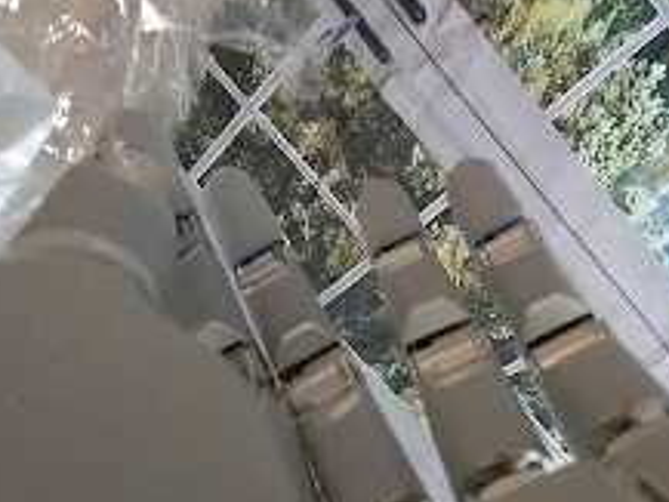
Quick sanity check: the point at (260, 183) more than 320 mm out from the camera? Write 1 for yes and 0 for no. 1
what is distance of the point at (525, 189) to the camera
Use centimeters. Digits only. 68.7
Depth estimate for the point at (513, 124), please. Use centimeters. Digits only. 66.4
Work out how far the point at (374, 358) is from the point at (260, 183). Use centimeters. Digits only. 23.8
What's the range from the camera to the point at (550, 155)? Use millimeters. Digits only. 668
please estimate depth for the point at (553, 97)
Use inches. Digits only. 25.4
